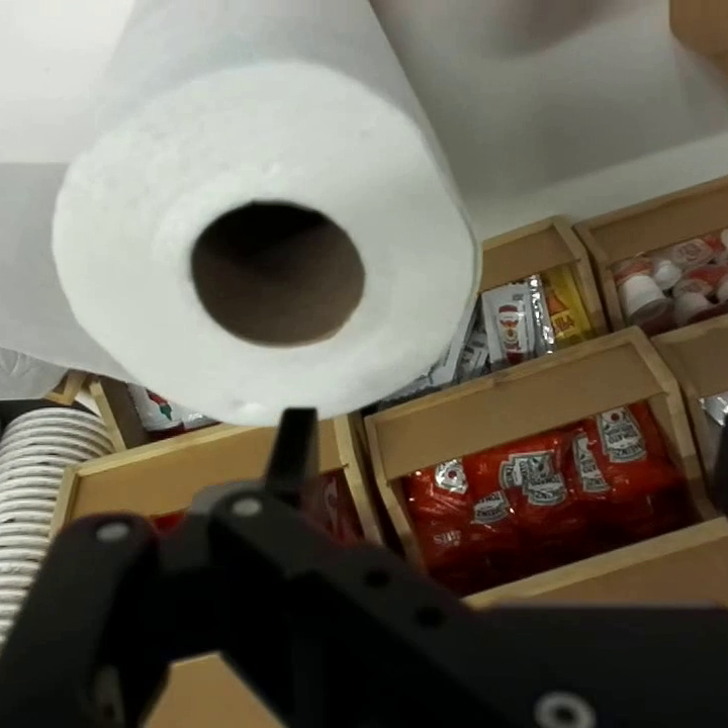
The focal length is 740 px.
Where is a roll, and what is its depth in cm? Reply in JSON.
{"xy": [264, 246], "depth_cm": 22.1}
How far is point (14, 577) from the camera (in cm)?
42.9
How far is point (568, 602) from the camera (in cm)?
31.6
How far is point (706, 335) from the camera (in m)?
0.415
